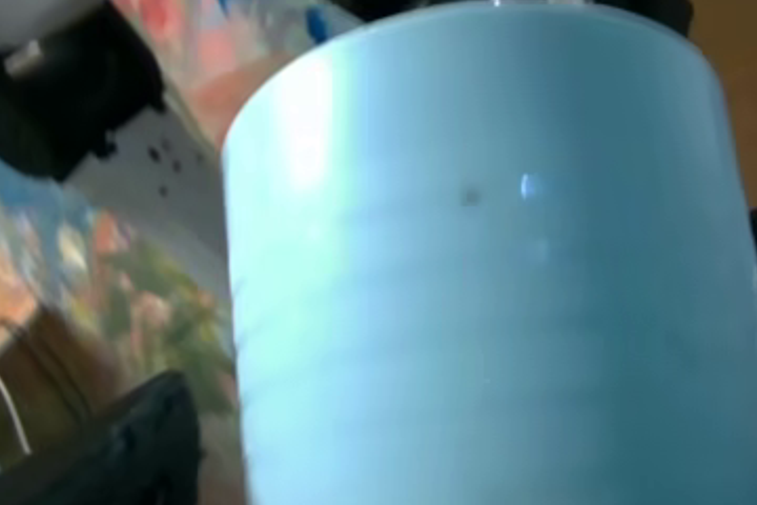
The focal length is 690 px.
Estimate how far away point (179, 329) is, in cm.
141.2
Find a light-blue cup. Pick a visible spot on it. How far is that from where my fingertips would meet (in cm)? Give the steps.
Where the fingertips would meet: pixel (459, 428), depth ≈ 9.5 cm
Light-blue cup: pixel (512, 377), depth ≈ 6.6 cm
Ahead = object depth − fingertip depth = 6.6 − 9.5 = -2.9 cm
Right of the fingertips ≈ 0.5 cm
Down from the fingertips ≈ -1.6 cm
Distance = √(ahead² + right² + down²) = √((-2.9)² + 0.5² + (-1.6)²) = 3.3 cm
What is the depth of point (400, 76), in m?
0.08
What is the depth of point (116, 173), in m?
0.39
